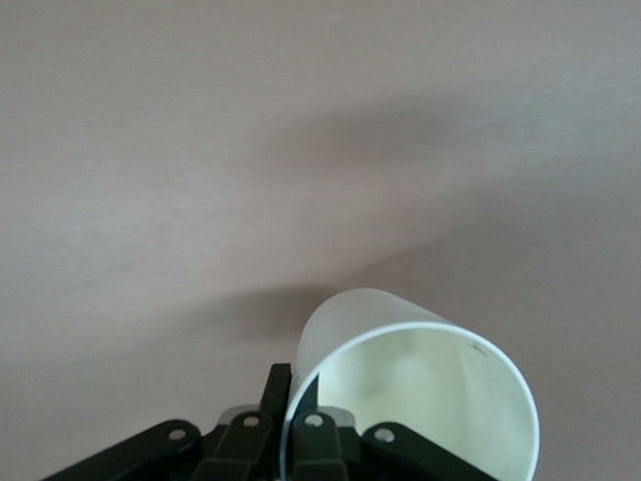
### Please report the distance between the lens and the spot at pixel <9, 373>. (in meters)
0.23 m

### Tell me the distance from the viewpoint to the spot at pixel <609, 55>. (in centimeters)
22 cm

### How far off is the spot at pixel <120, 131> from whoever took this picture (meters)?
0.22 m

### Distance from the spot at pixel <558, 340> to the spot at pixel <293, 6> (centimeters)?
23 cm

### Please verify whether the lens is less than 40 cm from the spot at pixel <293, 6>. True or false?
True

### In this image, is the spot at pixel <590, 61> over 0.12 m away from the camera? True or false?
True

